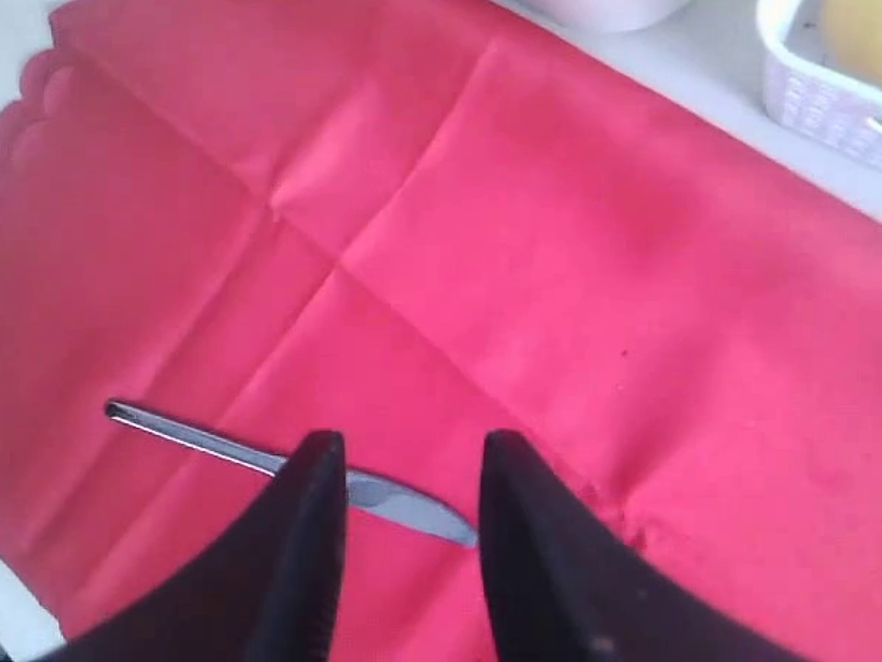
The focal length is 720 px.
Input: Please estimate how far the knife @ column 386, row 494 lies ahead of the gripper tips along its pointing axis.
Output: 17.8 cm
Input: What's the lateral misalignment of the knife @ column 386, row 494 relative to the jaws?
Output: 1.1 cm left
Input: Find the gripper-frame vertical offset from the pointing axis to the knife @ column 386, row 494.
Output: 13.5 cm down
